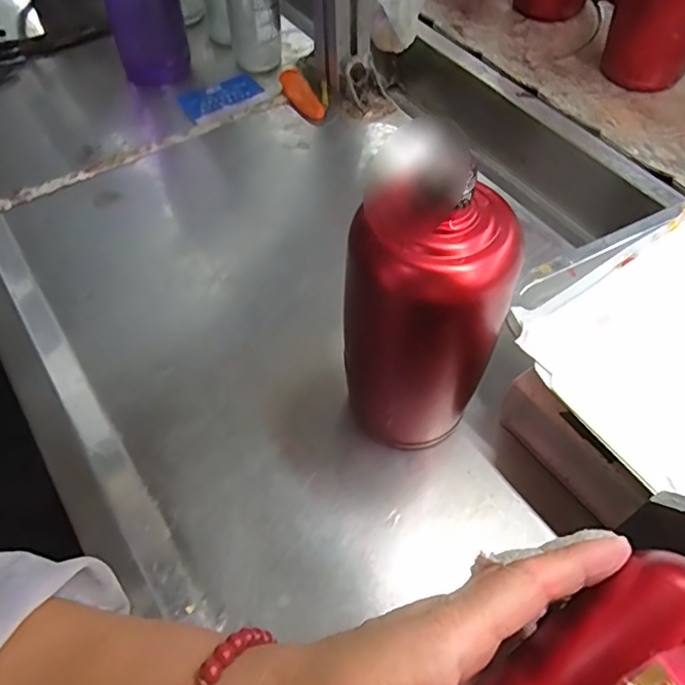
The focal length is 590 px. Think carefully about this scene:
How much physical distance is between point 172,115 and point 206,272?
0.521ft

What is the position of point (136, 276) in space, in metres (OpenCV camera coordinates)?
(-0.199, -0.064, 0.566)

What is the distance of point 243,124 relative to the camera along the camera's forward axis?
0.586 meters

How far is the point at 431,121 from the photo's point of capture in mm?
576

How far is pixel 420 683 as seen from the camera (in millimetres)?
187

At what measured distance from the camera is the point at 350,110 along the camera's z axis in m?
0.584

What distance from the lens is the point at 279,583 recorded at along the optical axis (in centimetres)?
32.8

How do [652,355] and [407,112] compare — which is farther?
[407,112]

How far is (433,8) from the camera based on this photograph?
25.01 inches

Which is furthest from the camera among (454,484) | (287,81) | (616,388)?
(287,81)

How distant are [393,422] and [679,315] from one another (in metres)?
0.202

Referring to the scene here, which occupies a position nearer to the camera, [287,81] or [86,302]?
[86,302]

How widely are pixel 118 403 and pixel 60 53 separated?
0.399 m

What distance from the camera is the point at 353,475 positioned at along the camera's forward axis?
36.9 centimetres

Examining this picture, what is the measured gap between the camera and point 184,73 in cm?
62.9

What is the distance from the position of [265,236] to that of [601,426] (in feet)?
1.330

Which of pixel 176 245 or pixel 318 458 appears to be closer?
pixel 318 458

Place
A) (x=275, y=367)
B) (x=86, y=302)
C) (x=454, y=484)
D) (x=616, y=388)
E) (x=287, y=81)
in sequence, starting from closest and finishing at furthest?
(x=616, y=388)
(x=454, y=484)
(x=86, y=302)
(x=287, y=81)
(x=275, y=367)

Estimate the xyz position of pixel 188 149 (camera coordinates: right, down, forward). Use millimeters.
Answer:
(-149, -187, 569)

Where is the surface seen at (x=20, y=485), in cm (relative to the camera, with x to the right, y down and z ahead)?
(-44.4, 19.7, 80.8)

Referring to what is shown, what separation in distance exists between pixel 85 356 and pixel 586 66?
1.890ft

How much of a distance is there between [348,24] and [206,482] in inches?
17.23

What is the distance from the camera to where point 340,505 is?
0.358 m
